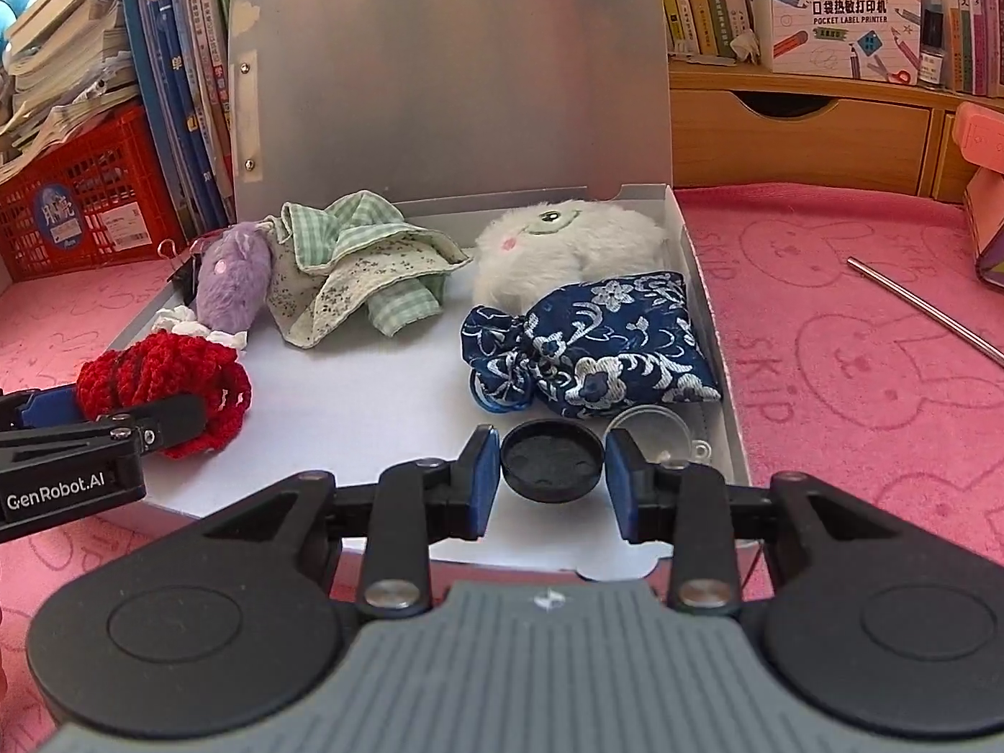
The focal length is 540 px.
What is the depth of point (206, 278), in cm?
24.2
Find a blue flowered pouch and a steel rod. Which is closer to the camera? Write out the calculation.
Blue flowered pouch: pixel (602, 348), depth ≈ 18.6 cm
Steel rod: pixel (923, 305), depth ≈ 23.7 cm
Depths: 18.6 < 23.7
Closer to the camera: blue flowered pouch
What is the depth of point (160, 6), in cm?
28.5
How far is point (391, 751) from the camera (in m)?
0.033
